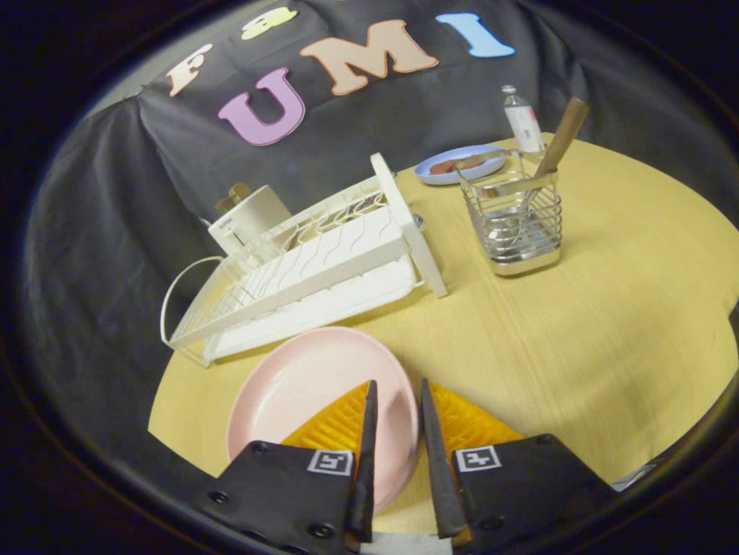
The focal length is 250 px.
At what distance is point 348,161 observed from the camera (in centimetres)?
70.9

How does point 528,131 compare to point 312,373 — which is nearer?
point 312,373

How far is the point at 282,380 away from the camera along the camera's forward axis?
225mm

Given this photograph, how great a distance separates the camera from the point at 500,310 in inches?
7.22

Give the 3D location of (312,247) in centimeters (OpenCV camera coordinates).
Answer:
(-9.7, -5.8, 42.0)

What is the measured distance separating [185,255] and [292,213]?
46.4cm

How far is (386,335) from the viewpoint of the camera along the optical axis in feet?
0.721

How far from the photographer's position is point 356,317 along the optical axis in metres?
0.258

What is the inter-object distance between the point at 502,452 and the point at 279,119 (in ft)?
2.957

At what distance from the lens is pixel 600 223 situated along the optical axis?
19.0 cm

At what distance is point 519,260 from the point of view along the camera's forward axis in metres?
0.191

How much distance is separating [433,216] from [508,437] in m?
0.342

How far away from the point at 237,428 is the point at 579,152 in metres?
0.827

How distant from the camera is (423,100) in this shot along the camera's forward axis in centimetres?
54.6

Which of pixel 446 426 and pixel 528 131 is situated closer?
pixel 446 426

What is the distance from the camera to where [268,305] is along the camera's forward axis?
233 mm

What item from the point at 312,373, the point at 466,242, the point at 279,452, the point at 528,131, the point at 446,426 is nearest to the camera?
the point at 279,452

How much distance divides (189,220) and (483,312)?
40.75 inches

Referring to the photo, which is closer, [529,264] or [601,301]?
[601,301]

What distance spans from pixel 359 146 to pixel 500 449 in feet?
2.666

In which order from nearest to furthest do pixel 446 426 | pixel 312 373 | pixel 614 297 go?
pixel 446 426
pixel 614 297
pixel 312 373

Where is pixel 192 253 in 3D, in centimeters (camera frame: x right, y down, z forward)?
(-68.8, -11.4, 79.1)

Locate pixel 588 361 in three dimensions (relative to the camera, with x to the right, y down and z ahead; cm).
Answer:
(14.4, 6.3, 11.1)
